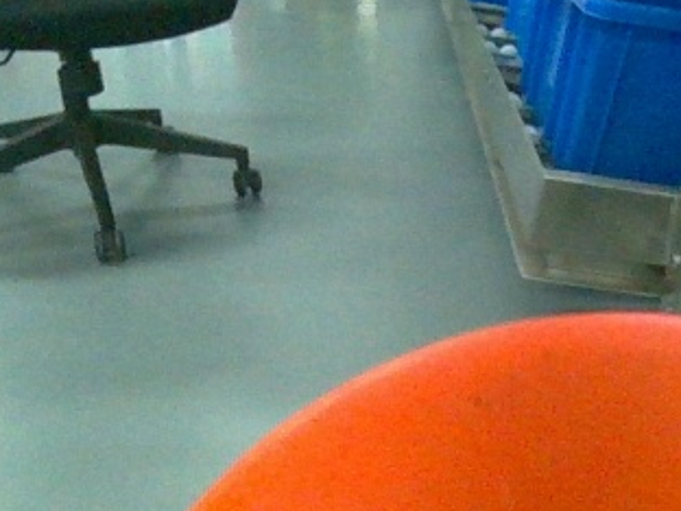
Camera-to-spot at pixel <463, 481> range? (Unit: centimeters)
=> It's about 7.3cm away.
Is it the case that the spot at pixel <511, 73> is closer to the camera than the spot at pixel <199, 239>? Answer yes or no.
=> Yes
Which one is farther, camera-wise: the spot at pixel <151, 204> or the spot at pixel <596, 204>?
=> The spot at pixel <151, 204> is further.
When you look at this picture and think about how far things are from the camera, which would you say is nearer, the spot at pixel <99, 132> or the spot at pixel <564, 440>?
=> That would be the spot at pixel <564, 440>.
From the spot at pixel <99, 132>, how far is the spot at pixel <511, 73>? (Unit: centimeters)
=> The distance is about 89.3cm.
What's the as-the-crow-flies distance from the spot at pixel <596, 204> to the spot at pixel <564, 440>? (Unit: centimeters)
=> Approximately 76.8cm.
